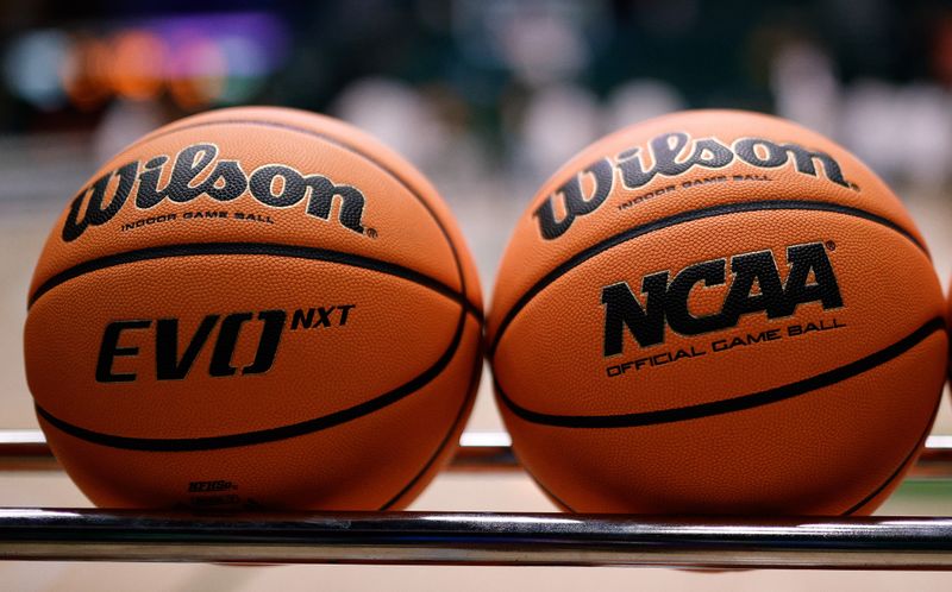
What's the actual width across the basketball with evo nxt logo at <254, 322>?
23.6 cm
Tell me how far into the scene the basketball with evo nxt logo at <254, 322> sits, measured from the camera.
64.7 cm
